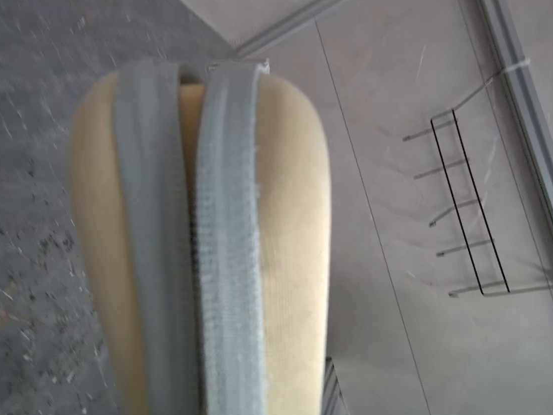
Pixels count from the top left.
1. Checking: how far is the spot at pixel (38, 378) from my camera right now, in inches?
7.7in
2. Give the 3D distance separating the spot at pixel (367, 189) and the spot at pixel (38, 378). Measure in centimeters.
69.7cm
